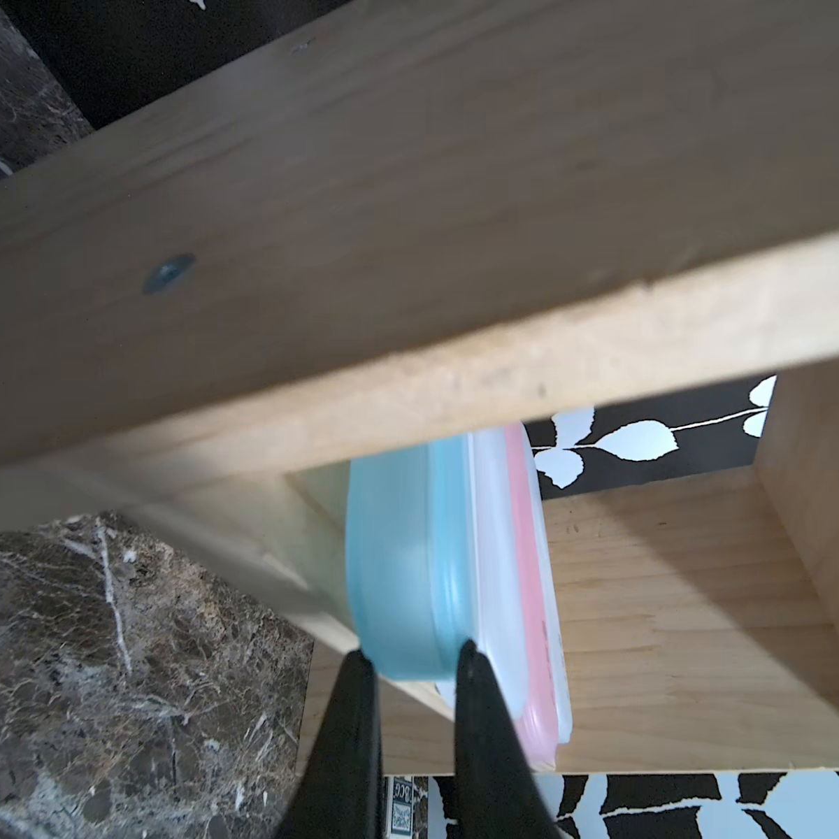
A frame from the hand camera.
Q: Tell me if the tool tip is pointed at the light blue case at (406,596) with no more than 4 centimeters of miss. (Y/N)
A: Y.
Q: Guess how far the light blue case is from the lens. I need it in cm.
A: 9.1 centimeters.
